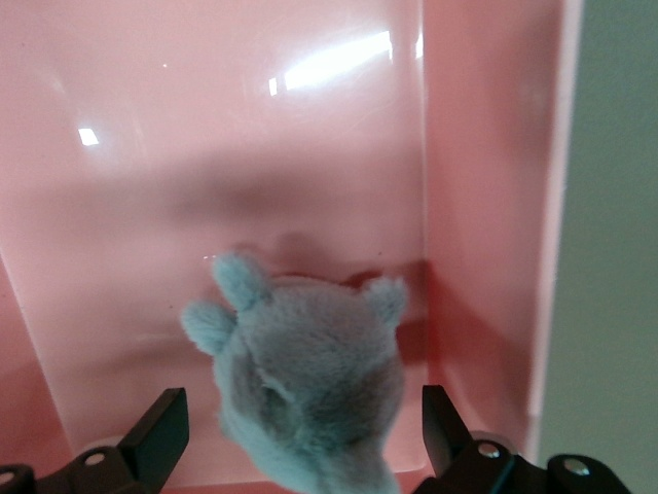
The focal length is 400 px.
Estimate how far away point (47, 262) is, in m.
0.202
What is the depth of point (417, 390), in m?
0.227
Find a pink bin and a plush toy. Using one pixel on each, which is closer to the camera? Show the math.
Pink bin: at (339, 139), depth ≈ 18.2 cm
Plush toy: at (309, 378), depth ≈ 14.7 cm
Depths: 14.7 < 18.2
Closer to the camera: plush toy
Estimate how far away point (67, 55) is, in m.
0.171
